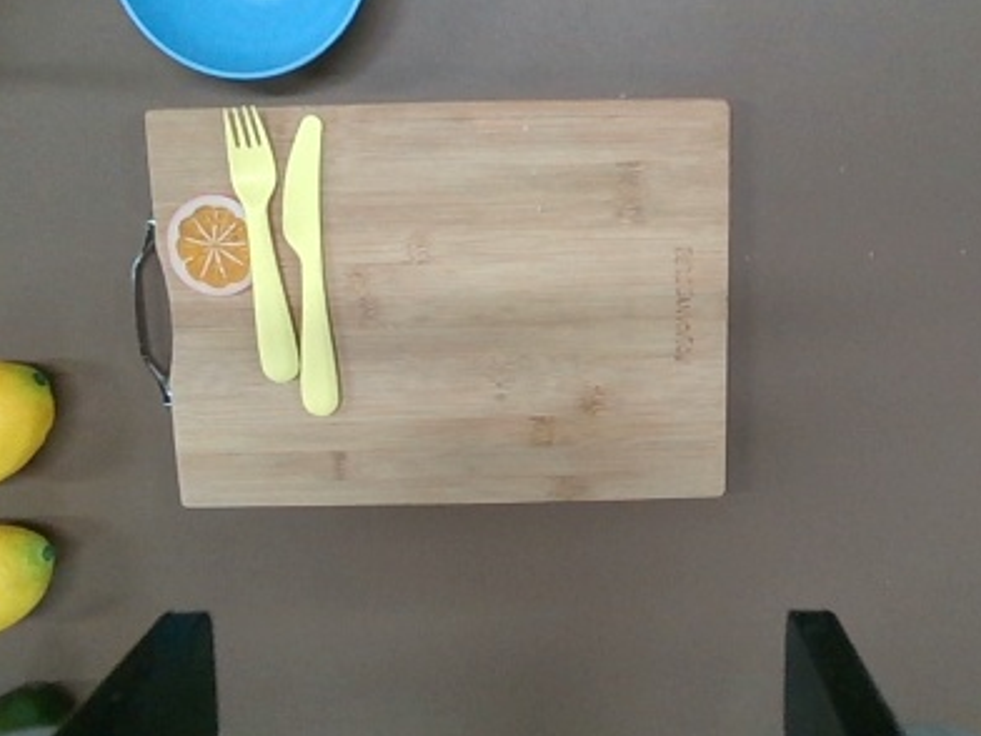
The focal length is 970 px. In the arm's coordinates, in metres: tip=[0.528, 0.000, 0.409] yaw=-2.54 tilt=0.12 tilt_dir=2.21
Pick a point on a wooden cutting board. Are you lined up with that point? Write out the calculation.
Wooden cutting board: pixel (531, 249)
Where the gripper would land: (542, 233)
Offset right in the picture ~ -0.006 m
Offset up in the picture ~ -0.009 m
Picture right, in the arm's axes = (cos(yaw), sin(yaw)) = (cos(-2.54), sin(-2.54)) = (-0.824, -0.566)
Picture up, in the arm's axes = (-sin(yaw), cos(yaw)) = (0.566, -0.824)
Move = offset right * picture right + offset up * picture up = -0.006 * (-0.824, -0.566) + (-0.009) * (0.566, -0.824) = (0.000, 0.011) m
Goal = tip + move = (0.528, 0.000) + (0.000, 0.011) = (0.528, 0.011) m
Length of the move = sqrt(0.000**2 + 0.011**2) = 0.011 m
Lined up (within 0.02 m)? 0.011 < 0.02, so yes
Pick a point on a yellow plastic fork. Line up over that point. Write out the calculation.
Yellow plastic fork: pixel (251, 166)
Where the gripper would land: (542, 233)
Offset right in the picture ~ -0.162 m
Offset up in the picture ~ 0.042 m
Picture right, in the arm's axes = (cos(yaw), sin(yaw)) = (cos(-2.54), sin(-2.54)) = (-0.824, -0.566)
Picture up, in the arm's axes = (-sin(yaw), cos(yaw)) = (0.566, -0.824)
Move = offset right * picture right + offset up * picture up = -0.162 * (-0.824, -0.566) + 0.042 * (0.566, -0.824) = (0.157, 0.057) m
Goal = tip + move = (0.528, 0.000) + (0.157, 0.057) = (0.685, 0.057) m
Length of the move = sqrt(0.157**2 + 0.057**2) = 0.167 m
Lined up already (within 0.02 m)? 0.167 >= 0.02, so no
